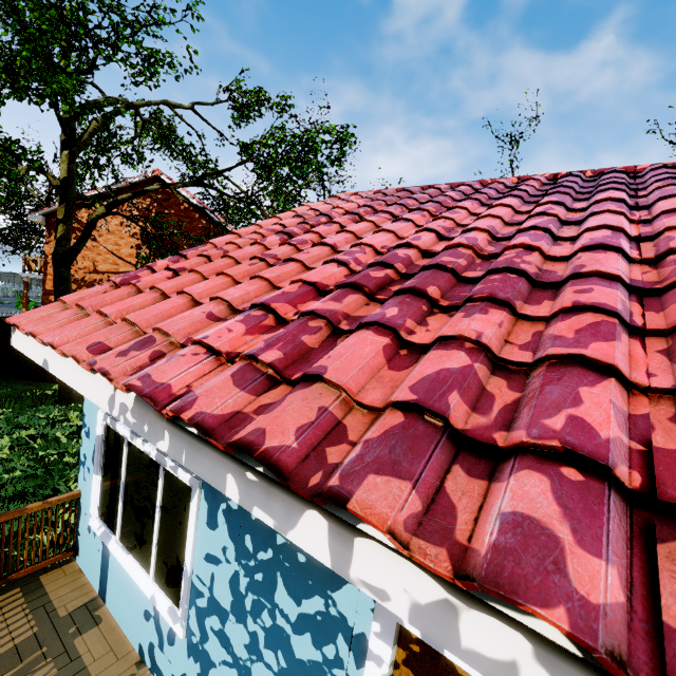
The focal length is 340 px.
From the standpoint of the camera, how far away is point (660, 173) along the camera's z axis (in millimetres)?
4031

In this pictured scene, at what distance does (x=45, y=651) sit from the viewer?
322 cm

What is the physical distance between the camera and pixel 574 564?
0.83 m

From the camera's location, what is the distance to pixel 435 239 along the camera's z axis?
3463mm

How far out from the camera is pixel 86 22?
8305 mm

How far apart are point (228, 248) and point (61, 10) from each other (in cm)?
939

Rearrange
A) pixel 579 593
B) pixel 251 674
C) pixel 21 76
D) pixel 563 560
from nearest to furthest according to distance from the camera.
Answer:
pixel 579 593 < pixel 563 560 < pixel 251 674 < pixel 21 76

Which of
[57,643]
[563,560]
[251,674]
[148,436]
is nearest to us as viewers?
[563,560]

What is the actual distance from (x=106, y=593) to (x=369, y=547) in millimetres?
4313

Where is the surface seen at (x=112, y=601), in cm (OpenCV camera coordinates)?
(-243, 284, 365)

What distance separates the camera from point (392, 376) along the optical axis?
5.68 feet

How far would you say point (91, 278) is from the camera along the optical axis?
17.6 meters

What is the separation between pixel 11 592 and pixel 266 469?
4653 mm

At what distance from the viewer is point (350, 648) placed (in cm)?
189

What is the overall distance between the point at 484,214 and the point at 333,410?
3.12 meters

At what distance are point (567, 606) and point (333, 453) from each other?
83 cm

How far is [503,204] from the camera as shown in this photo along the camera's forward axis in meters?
3.93

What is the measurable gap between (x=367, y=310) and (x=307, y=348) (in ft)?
1.97

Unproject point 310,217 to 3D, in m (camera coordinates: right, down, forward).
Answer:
(-0.48, -2.07, 5.79)

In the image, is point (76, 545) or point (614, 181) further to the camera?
point (76, 545)

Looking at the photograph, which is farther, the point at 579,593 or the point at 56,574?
the point at 56,574

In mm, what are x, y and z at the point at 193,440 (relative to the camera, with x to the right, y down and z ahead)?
(-723, 516, 1694)

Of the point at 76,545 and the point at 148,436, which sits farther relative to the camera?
the point at 76,545
